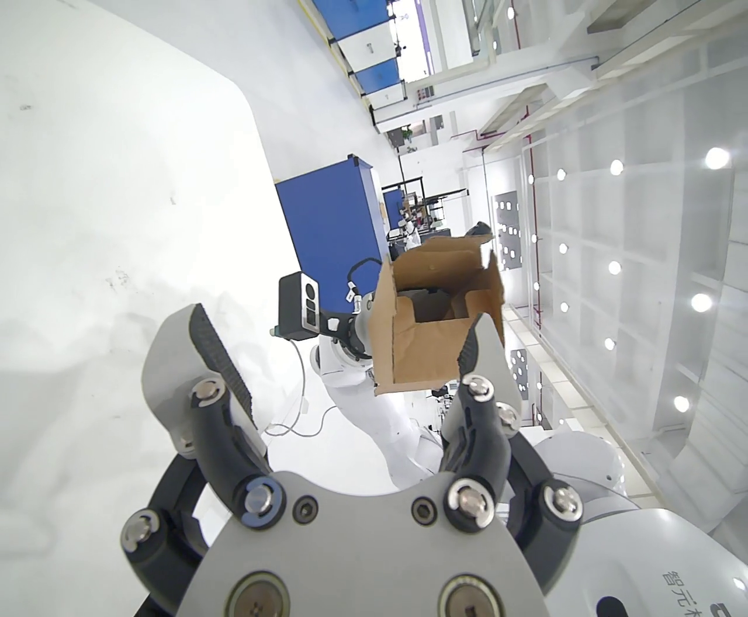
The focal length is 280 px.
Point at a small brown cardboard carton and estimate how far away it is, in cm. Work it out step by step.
Position in the image: (416, 328)
Edges: (430, 239), (442, 386)
Apparent size = sqrt((442 - 430)**2 + (386 - 239)**2) = 147 px
Physical size ~ 9.6 cm
Distance = focal length * physical size / apparent size = 280 * 9.6 / 147 = 18.3 cm
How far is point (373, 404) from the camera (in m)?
0.459
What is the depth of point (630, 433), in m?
4.584
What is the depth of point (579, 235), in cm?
516.0
